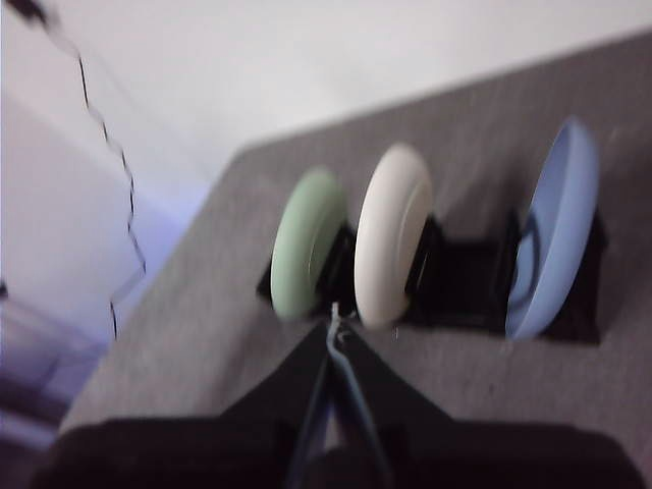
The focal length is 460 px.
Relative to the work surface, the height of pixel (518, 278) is 15 mm.
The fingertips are 342 mm off the work surface.
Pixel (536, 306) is 128 mm above the work surface.
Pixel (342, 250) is 52 mm above the work surface.
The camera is 437 mm above the work surface.
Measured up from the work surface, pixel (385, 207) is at 179 mm.
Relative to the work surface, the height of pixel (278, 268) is 156 mm.
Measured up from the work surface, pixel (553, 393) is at 0 mm.
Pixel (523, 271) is 15 mm above the work surface.
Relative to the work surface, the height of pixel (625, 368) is 0 mm.
